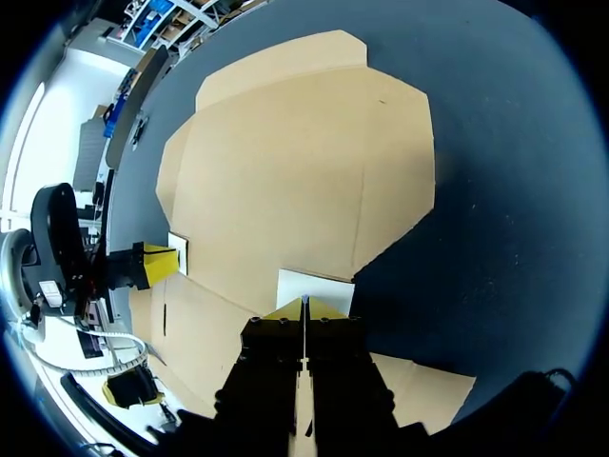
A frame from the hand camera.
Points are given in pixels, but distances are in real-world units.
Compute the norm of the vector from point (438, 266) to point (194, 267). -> ~18 centimeters
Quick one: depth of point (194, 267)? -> ~16 centimeters
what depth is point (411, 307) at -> ~8 centimeters
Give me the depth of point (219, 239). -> ~14 centimeters
